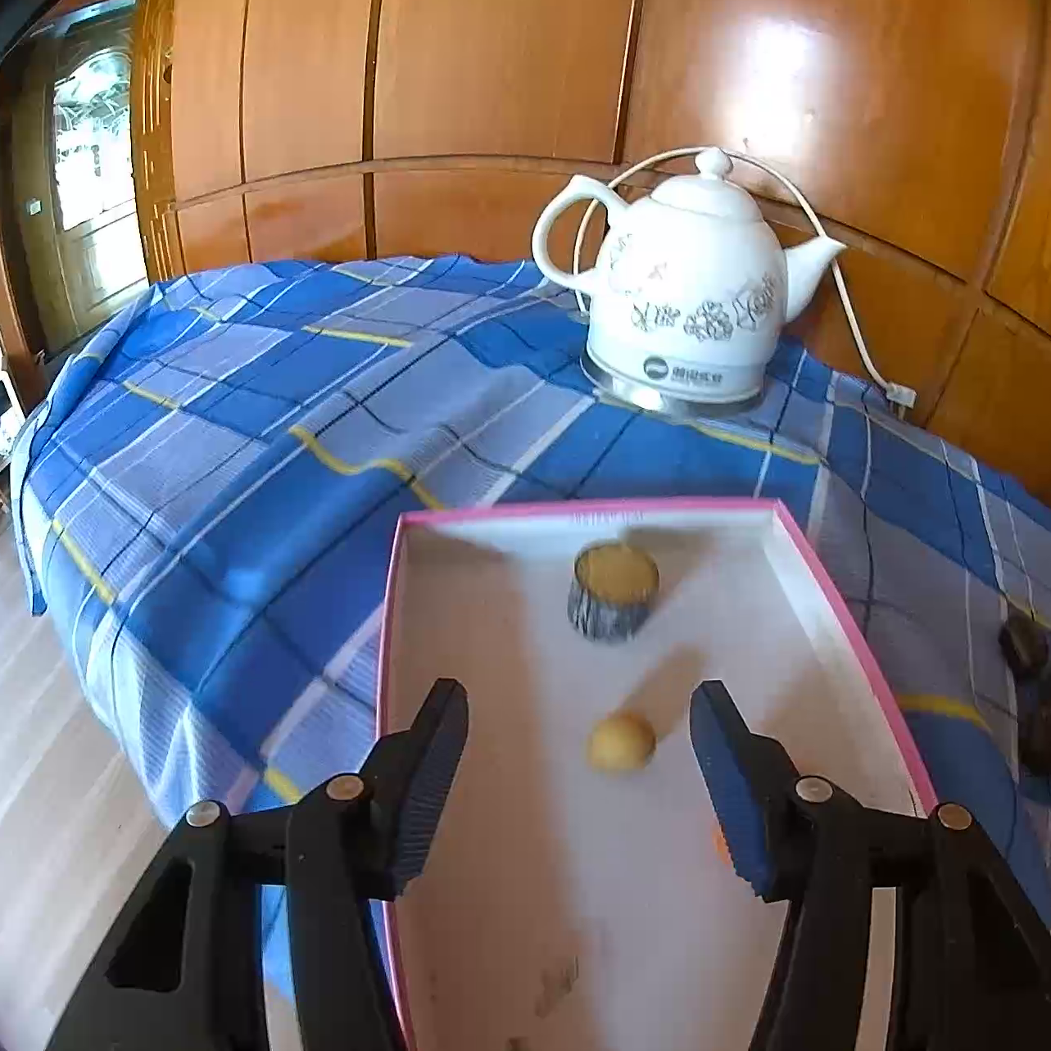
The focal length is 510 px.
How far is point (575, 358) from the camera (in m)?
0.395
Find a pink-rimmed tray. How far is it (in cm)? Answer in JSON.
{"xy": [690, 860], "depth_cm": 15.1}
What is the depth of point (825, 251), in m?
0.293
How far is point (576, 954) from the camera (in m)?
0.125
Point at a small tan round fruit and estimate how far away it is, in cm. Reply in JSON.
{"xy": [620, 742], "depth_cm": 16.0}
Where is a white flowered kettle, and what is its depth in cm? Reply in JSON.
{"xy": [688, 288], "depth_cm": 29.0}
